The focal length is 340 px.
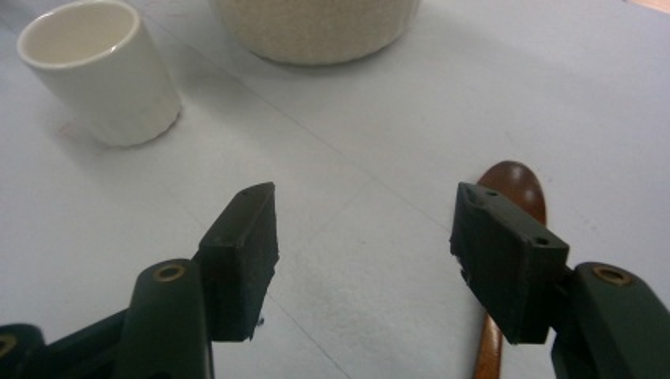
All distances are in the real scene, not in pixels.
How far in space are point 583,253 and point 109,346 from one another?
0.215 m

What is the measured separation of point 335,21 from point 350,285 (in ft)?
0.527

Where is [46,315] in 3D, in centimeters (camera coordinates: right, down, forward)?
(-14.8, 6.5, 17.5)

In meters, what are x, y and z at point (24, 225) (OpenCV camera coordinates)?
(-0.184, 0.021, 0.203)

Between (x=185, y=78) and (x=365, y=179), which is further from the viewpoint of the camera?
(x=185, y=78)

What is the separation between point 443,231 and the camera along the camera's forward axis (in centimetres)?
19.4

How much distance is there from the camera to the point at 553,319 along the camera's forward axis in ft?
0.227

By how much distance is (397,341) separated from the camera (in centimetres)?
16.4

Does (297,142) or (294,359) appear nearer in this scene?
(294,359)

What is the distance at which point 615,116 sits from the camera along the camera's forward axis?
236 mm

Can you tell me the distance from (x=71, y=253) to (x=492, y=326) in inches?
8.93

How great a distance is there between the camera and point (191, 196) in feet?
0.688

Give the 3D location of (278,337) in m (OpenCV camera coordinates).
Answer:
(-0.027, 0.072, 0.167)

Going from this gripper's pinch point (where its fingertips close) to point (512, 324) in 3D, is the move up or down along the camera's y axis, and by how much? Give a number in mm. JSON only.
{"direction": "down", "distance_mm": 23}

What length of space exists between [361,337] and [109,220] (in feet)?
0.525

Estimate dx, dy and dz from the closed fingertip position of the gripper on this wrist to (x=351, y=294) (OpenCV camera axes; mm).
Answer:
(0, 48, 64)

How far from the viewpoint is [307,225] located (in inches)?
7.80

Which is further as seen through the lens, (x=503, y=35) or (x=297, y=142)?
(x=503, y=35)

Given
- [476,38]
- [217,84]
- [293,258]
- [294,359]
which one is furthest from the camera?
[476,38]

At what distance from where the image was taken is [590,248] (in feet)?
0.611

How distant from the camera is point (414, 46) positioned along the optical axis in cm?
28.0

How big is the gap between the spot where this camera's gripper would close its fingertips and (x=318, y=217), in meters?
0.090

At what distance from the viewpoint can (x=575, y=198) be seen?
203 millimetres

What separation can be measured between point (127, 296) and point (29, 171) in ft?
0.400

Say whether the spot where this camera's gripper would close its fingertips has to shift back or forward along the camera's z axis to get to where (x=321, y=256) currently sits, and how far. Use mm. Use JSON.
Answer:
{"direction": "forward", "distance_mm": 75}

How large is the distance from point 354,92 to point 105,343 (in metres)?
0.224

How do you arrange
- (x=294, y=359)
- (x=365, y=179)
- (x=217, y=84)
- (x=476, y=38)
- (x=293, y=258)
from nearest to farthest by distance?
(x=294, y=359), (x=293, y=258), (x=365, y=179), (x=217, y=84), (x=476, y=38)
